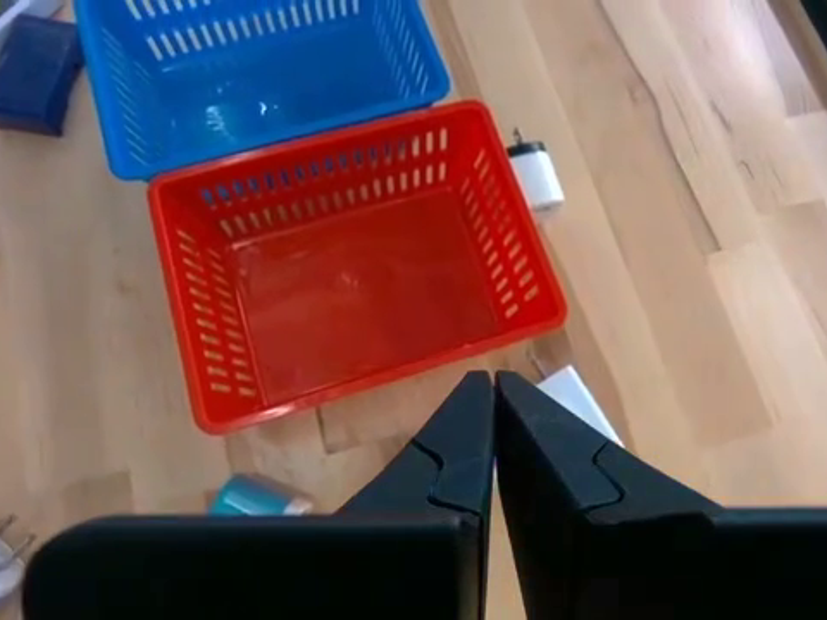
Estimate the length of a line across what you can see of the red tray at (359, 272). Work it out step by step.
True span ≈ 14.9 cm
Opposite edges: (173, 311), (525, 201)
Span in the image = √((525 − 173)² + (311 − 201)²) = 369 px
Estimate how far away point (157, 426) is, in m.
0.268
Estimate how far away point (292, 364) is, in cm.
27.9
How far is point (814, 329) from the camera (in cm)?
30.9
